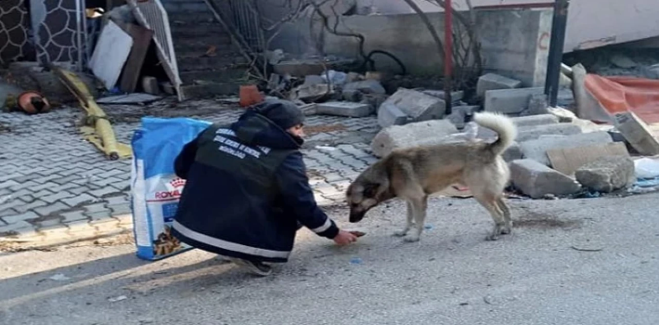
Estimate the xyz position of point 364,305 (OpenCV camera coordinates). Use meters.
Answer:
(0.20, 0.81, 4.16)

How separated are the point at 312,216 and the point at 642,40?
10.4 meters

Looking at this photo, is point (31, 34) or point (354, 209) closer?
point (354, 209)

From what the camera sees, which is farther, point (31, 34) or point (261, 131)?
point (31, 34)

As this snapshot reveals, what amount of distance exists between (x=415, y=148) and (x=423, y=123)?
2.61 m

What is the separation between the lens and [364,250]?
5.11 meters

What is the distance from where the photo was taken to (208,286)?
4.57 metres

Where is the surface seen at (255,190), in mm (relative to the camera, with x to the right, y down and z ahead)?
(-453, 169, 4469)

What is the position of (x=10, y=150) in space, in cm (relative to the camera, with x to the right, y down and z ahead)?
(-379, -15, 870)

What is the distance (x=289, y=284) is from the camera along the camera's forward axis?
4.54 metres

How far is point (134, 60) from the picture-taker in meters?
12.7

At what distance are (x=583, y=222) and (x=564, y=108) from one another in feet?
13.7

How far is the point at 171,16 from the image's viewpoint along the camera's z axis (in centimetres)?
1426

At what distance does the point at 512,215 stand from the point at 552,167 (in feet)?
4.45

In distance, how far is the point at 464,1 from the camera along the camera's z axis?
11.9 metres

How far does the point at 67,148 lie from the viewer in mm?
8734

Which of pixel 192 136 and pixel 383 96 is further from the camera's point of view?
pixel 383 96

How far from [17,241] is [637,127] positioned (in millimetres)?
5953

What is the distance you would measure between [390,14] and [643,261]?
8234 mm

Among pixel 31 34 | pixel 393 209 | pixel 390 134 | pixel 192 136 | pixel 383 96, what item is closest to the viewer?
pixel 192 136

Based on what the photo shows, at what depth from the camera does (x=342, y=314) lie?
13.3 ft

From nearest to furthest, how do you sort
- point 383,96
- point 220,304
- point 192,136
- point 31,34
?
1. point 220,304
2. point 192,136
3. point 383,96
4. point 31,34

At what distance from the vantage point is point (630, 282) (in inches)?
170
